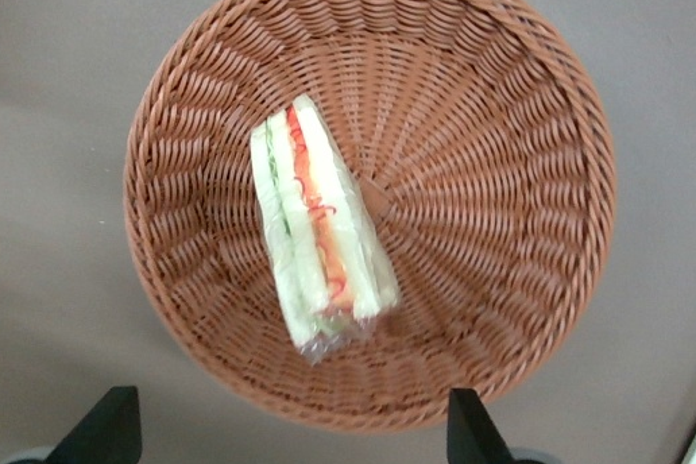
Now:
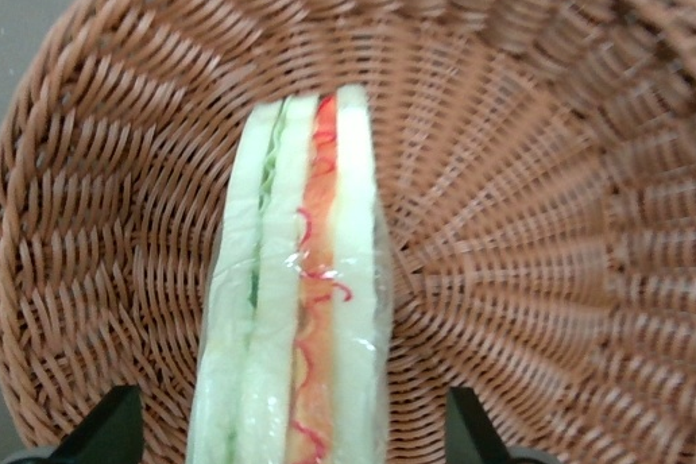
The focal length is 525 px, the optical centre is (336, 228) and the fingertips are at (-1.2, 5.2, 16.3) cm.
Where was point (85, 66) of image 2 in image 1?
[153, 150]
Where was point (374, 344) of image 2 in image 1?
[354, 227]
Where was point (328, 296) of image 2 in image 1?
[324, 214]
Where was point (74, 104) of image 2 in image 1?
[155, 173]
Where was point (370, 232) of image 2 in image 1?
[336, 174]
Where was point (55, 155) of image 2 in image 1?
[156, 205]
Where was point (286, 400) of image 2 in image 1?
[320, 270]
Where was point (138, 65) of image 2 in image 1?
[178, 136]
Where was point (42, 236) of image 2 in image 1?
[167, 253]
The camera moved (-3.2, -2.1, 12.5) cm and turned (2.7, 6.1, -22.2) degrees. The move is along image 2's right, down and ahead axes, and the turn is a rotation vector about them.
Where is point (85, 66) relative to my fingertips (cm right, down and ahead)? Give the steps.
Match in image 1: (153, 150)
Lens distortion: small
Without the rotation = (153, 150) rotated by (-2.7, -6.1, 22.2) degrees = (132, 96)
Shift in x = 132 − 85 = 47 px
Pixels from centre = 132 − 336 = -204 px
Depth = (focal length × move right − pixels from centre × move ahead) ÷ shift = (525 × (-3.2) − (-204) × 12.5) ÷ 47 = (-1680 − (-2550)) ÷ 47 = 870 ÷ 47 = 18.5 cm
Right of the camera = (x − centre x) × depth ÷ focal length = (85 − 336) × 18.5 ÷ 525 = -8.8 cm
Down from the camera = (y − centre y) × depth ÷ focal length = (66 − 228) × 18.5 ÷ 525 = -5.7 cm
Offset = (right, down, depth) − fingertips = (-8.8, -5.7, 18.5) − (-1.2, 5.2, 16.3) = (-7.6, -10.9, 2.2) cm
Between the fingers? no
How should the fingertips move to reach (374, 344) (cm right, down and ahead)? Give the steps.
Match in image 1: (354, 227)
Lens distortion: small
Without the rotation = (354, 227) rotated by (-2.7, -6.1, 22.2) degrees = (294, 247)
Shift in y = 247 − 344 = -97 px
Pixels from centre = 247 − 228 = 19 px
Depth = (focal length × move down − pixels from centre × move ahead) ÷ shift = (525 × (-2.1) − 19 × 12.5) ÷ (-97) = (-1102.5 − 237.5) ÷ (-97) = -1340 ÷ (-97) = 13.8 cm
Right of the camera = (x − centre x) × depth ÷ focal length = (374 − 336) × 13.8 ÷ 525 = 1.0 cm
Down from the camera = (y − centre y) × depth ÷ focal length = (344 − 228) × 13.8 ÷ 525 = 3.0 cm
Offset = (right, down, depth) − fingertips = (1.0, 3.0, 13.8) − (-1.2, 5.2, 16.3) = (2.2, -2.2, -2.5) cm
Between the fingers? no
